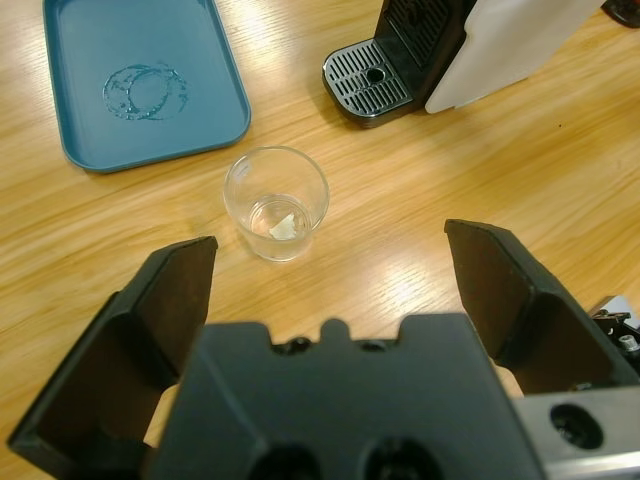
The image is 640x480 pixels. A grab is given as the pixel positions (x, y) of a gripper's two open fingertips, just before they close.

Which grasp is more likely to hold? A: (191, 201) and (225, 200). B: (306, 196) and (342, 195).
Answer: B

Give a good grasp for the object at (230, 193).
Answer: [[215, 202], [248, 202]]

